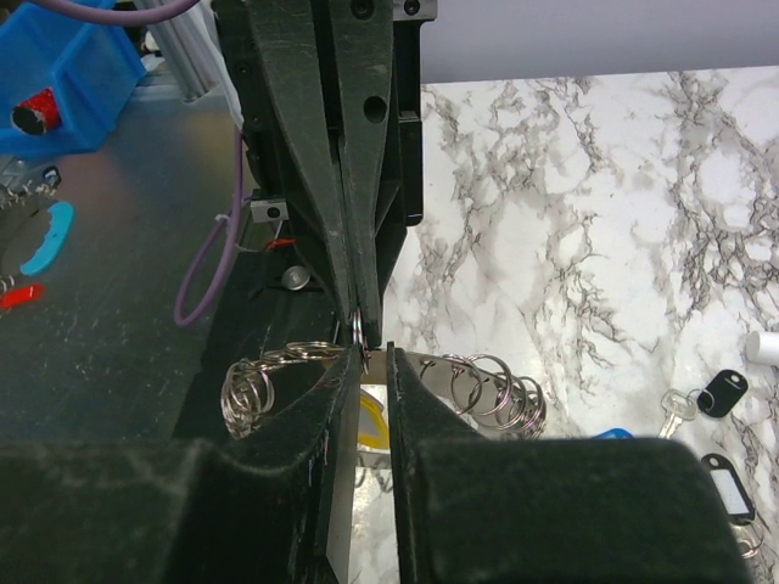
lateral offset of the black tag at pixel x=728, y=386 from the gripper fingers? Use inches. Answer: 10.6 inches to the right
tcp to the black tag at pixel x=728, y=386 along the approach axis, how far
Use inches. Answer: 3.9 inches
